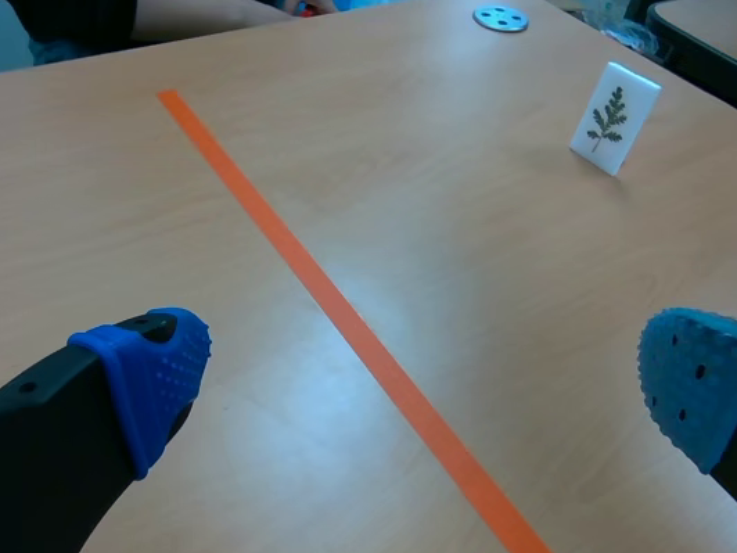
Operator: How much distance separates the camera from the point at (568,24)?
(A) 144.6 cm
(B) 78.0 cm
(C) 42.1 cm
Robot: B
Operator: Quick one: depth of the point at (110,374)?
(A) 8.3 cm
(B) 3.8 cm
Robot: A
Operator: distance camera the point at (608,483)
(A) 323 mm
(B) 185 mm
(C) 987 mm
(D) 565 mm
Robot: A
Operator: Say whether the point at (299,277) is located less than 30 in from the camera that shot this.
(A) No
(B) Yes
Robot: B
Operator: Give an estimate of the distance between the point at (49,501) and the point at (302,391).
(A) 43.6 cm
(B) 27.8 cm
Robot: B
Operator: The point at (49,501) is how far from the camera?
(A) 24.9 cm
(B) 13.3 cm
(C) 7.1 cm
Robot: C
